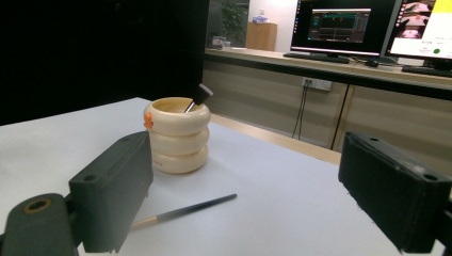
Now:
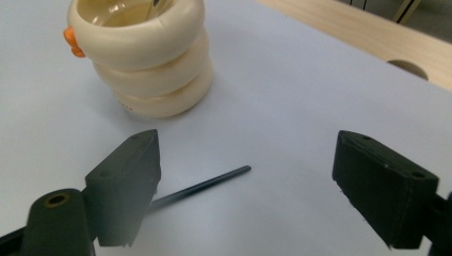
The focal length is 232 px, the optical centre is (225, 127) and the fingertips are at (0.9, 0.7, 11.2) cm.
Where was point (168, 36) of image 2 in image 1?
[192, 121]
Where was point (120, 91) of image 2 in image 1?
[158, 150]
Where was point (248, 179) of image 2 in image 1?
[235, 202]
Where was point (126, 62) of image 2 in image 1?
[167, 129]
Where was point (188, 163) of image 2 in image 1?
[193, 195]
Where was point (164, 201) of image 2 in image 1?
[167, 215]
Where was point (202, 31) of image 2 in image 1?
[206, 128]
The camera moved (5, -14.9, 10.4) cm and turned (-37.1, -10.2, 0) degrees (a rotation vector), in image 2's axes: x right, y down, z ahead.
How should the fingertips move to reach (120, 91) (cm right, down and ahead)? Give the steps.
In image 1: (158, 150)
Lens distortion: small
Corrected for the turn = (158, 150) rotated by (37.1, 10.2, 0) degrees = (195, -13)
Disparity in y = -13 − 91 = -104 px
Pixels from centre = -13 − 127 = -140 px
Depth = (focal length × move down − pixels from centre × move ahead) / disparity = (232 × (-14.9) − (-140) × 10.4) / (-104) = (-3456.8 − (-1456)) / (-104) = -2000.8 / (-104) = 19.2 cm
Right of the camera = (x − centre x) × depth / focal length = (120 − 225) × 19.2 / 232 = -8.7 cm
Down from the camera = (y − centre y) × depth / focal length = (91 − 127) × 19.2 / 232 = -3.0 cm
From the fingertips = (right, down, depth) − fingertips = (-8.7, -3.0, 19.2) − (0.9, 0.7, 11.2) = (-9.6, -3.7, 8.0) cm
Would the fingertips close on that exact spot? no
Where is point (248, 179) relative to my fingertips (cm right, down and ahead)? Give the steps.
In image 1: (235, 202)
Lens distortion: small
Corrected for the turn = (235, 202) rotated by (37.1, 10.2, 0) degrees = (279, 46)
Disparity in y = 46 − 179 = -133 px
Pixels from centre = 46 − 127 = -81 px
Depth = (focal length × move down − pixels from centre × move ahead) / disparity = (232 × (-14.9) − (-81) × 10.4) / (-133) = (-3456.8 − (-842.4)) / (-133) = -2614.4 / (-133) = 19.7 cm
Right of the camera = (x − centre x) × depth / focal length = (248 − 225) × 19.7 / 232 = 2.0 cm
Down from the camera = (y − centre y) × depth / focal length = (179 − 127) × 19.7 / 232 = 4.4 cm
From the fingertips = (right, down, depth) − fingertips = (2.0, 4.4, 19.7) − (0.9, 0.7, 11.2) = (1.1, 3.7, 8.5) cm
Would the fingertips close on that exact spot? no
